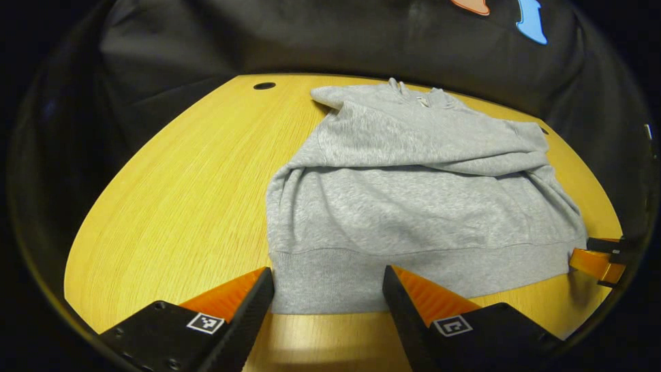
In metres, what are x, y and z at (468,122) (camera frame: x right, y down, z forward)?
(0.250, -0.129, 0.323)

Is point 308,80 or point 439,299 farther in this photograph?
point 308,80

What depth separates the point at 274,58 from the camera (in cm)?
49.0

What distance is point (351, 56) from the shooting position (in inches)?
18.56

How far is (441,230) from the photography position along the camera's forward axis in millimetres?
171

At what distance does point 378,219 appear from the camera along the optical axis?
7.20 inches

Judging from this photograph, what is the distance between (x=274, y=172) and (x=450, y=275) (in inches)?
8.27

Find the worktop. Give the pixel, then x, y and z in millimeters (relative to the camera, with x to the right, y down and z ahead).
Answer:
[168, 204], at (-178, 24, 192)

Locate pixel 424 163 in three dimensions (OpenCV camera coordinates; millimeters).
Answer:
(105, -28, 228)

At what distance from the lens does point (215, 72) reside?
499 mm

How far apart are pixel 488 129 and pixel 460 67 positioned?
293 mm

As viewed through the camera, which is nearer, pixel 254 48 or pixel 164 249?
pixel 164 249

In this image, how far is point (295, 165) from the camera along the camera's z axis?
0.216m

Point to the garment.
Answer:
(415, 204)

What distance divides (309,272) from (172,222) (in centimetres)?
15.1

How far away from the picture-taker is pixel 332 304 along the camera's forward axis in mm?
133

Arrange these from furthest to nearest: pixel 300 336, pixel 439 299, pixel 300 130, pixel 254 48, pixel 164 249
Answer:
pixel 254 48 > pixel 300 130 > pixel 164 249 > pixel 300 336 > pixel 439 299

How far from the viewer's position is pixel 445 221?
0.579 feet

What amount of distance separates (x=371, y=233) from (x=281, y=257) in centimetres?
7.6
